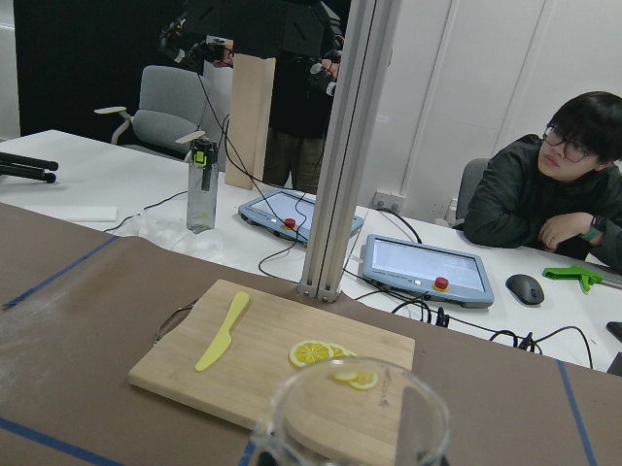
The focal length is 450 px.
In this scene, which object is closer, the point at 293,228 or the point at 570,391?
the point at 570,391

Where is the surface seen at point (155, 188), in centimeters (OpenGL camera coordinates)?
(-46.2, 12.5, -132.1)

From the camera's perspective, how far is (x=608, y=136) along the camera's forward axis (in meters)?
1.06

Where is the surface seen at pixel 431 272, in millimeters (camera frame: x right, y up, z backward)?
(286, -98, -1074)

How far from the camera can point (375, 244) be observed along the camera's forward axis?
1151 mm

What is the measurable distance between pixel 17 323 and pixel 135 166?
36.35 inches

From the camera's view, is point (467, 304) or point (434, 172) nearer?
point (467, 304)

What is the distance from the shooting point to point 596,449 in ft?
1.86

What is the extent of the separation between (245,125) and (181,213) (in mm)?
341

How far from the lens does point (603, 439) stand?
1.921ft

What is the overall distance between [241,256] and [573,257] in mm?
1018

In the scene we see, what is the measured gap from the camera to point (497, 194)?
4.306 feet

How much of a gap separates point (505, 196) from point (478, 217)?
101 mm

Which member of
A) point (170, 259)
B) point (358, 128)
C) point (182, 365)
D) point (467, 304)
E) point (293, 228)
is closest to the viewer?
point (182, 365)

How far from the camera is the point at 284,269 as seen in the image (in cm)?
102.6

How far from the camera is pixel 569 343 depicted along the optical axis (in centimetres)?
94.3

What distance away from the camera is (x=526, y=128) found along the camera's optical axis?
2368 mm

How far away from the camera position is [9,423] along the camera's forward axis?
47.5 cm

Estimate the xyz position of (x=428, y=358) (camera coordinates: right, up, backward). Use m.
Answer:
(0.173, -0.190, -0.671)

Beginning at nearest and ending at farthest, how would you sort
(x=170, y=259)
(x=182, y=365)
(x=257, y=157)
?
1. (x=182, y=365)
2. (x=170, y=259)
3. (x=257, y=157)

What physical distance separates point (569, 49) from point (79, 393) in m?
2.50

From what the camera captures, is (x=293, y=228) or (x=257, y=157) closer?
(x=293, y=228)

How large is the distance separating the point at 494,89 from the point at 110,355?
7.553 feet
